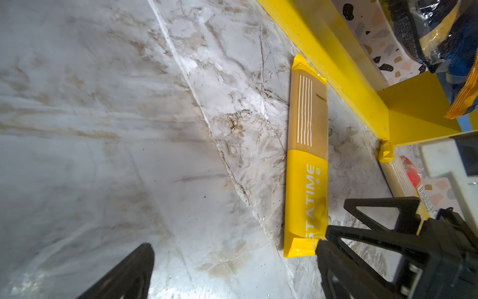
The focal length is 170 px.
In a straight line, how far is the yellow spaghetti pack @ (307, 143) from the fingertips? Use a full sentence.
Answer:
Measured from the fingertips, the yellow spaghetti pack @ (307, 143) is 19.9 centimetres away.
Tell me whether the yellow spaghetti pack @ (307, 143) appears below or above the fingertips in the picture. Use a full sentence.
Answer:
In the picture, the yellow spaghetti pack @ (307, 143) is above the fingertips.
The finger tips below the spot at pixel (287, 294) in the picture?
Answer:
No.
